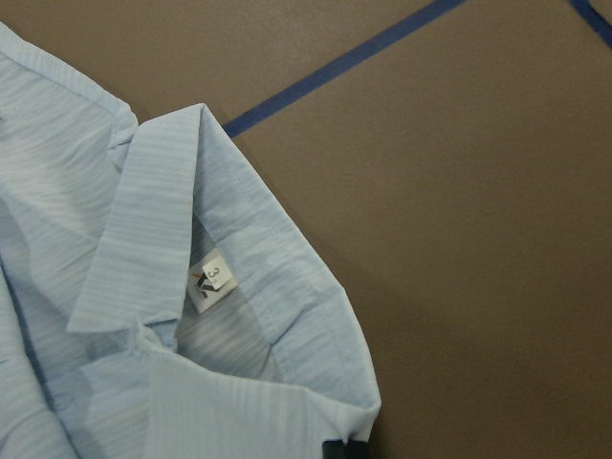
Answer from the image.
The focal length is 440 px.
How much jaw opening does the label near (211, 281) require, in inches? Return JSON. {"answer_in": 1.0}
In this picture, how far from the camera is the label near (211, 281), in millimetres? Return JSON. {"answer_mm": 224}
